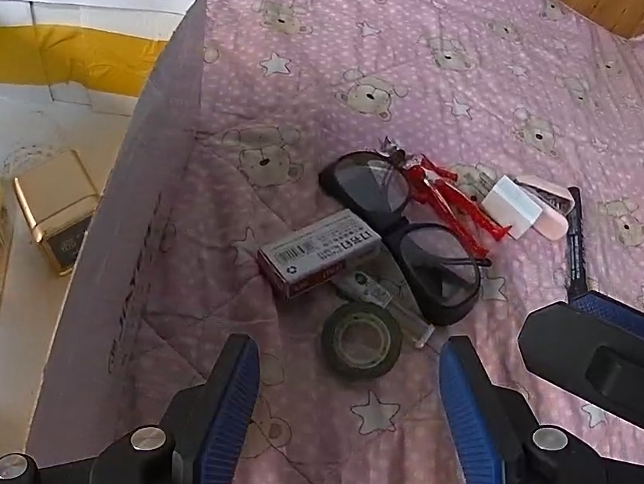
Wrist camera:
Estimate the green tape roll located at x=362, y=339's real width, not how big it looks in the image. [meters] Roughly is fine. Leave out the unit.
0.05
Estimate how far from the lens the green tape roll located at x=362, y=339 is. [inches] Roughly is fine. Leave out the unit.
11
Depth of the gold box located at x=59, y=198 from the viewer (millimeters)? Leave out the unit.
240
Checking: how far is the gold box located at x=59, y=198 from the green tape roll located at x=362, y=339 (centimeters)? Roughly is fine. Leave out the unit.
20
